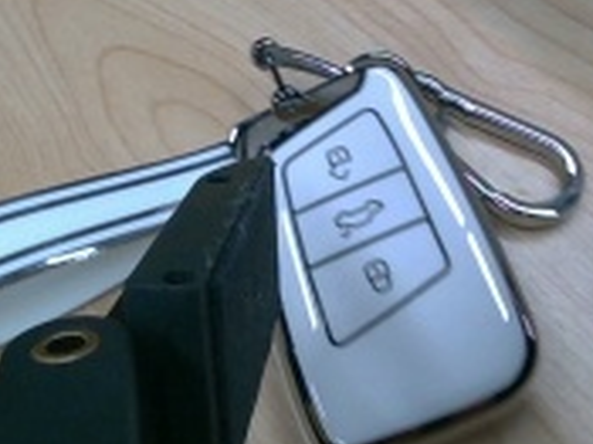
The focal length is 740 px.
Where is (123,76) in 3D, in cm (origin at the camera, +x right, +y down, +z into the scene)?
(-3.9, -3.3, 17.2)

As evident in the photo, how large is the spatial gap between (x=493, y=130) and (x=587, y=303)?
41mm

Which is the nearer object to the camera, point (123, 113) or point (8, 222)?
point (8, 222)

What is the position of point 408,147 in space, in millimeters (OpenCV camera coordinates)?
(20, -13, 128)

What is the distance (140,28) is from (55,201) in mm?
54

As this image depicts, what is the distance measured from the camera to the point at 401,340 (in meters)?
0.12

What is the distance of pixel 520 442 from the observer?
4.77 inches

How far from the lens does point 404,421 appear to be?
0.11 metres

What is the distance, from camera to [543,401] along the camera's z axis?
124 mm

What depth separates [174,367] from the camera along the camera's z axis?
0.07 metres

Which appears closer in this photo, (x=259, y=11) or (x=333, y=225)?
(x=333, y=225)

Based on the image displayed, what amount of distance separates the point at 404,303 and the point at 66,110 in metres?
0.09

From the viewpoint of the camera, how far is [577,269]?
134 mm

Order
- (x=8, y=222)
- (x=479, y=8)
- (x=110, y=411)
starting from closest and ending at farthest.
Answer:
(x=110, y=411) → (x=8, y=222) → (x=479, y=8)

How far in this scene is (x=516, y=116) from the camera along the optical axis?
0.15m

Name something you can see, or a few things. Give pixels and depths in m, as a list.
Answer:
- car key fob (404,279): 0.119 m
- metal carabiner (499,147): 0.148 m

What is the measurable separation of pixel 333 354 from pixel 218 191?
0.130ft

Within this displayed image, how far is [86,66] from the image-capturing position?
175 millimetres
